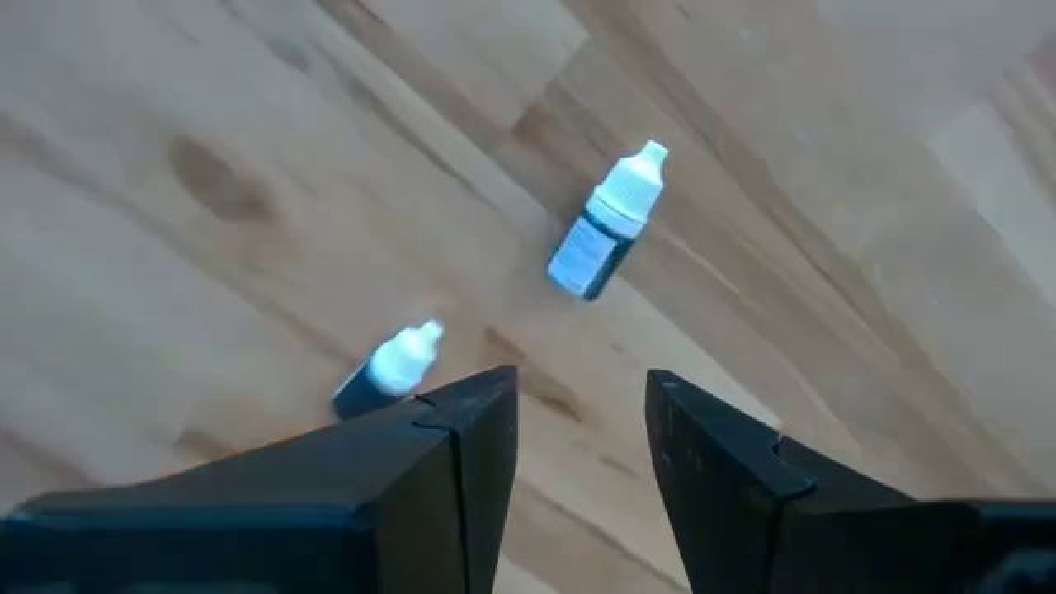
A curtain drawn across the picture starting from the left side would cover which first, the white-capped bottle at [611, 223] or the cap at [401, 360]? The cap.
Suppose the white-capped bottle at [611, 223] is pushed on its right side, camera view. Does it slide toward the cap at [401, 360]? Yes.
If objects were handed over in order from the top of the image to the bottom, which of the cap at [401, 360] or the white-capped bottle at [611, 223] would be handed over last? The cap.
